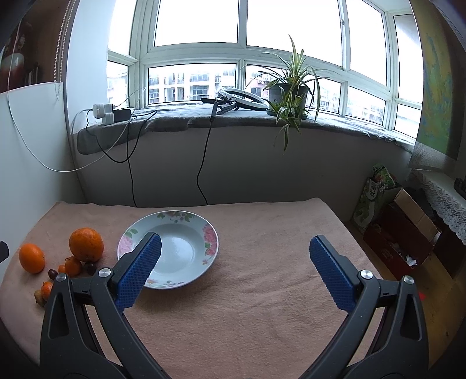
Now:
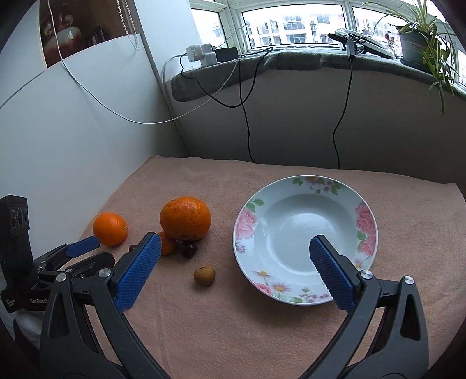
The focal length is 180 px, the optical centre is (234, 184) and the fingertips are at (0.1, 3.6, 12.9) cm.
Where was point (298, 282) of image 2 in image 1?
[164, 278]
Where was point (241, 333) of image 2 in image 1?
[134, 320]
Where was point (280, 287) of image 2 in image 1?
[150, 281]
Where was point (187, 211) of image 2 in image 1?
[86, 236]
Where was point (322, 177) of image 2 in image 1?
[178, 211]
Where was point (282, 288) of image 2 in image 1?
[152, 281]
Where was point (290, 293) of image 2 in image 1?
[157, 284]
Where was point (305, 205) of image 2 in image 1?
[168, 231]
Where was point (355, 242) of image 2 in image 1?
[204, 249]
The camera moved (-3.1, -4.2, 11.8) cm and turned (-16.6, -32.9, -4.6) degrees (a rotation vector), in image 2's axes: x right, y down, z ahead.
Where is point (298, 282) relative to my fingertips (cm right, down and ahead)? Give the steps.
Match in image 1: (164, 278)
Lens distortion: noticeable, but triangulation still works here
Without the rotation = (164, 278) rotated by (16.6, 32.9, 4.6) degrees = (269, 214)
Parallax in y = 214 − 282 = -68 px
Pixels from centre = 214 − 184 = 30 px
Depth = (focal length × move down − pixels from centre × move ahead) / parallax = (180 × (-4.2) − 30 × 11.8) / (-68) = (-756 − 354) / (-68) = -1110 / (-68) = 16.3 cm
Right of the camera ≈ 7.0 cm
Down from the camera ≈ 10.5 cm
Offset = (right, down, depth) − fingertips = (7.0, 10.5, 16.3) − (0.1, 3.6, 12.9) = (6.9, 6.9, 3.4) cm
Is that point where the fingertips would close? no
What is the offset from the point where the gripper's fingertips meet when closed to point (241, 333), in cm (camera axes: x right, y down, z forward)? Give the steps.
Match in image 1: (134, 320)
Lens distortion: noticeable, but triangulation still works here
Without the rotation = (134, 320) rotated by (16.6, 32.9, 4.6) degrees = (246, 237)
Parallax in y = 237 − 333 = -96 px
Pixels from centre = 237 − 184 = 53 px
Depth = (focal length × move down − pixels from centre × move ahead) / parallax = (180 × (-4.2) − 53 × 11.8) / (-96) = (-756 − 625.4) / (-96) = -1381.4 / (-96) = 14.4 cm
Right of the camera ≈ 0.7 cm
Down from the camera ≈ 16.1 cm
Offset = (right, down, depth) − fingertips = (0.7, 16.1, 14.4) − (0.1, 3.6, 12.9) = (0.6, 12.5, 1.5) cm
Is that point where the fingertips would close? no
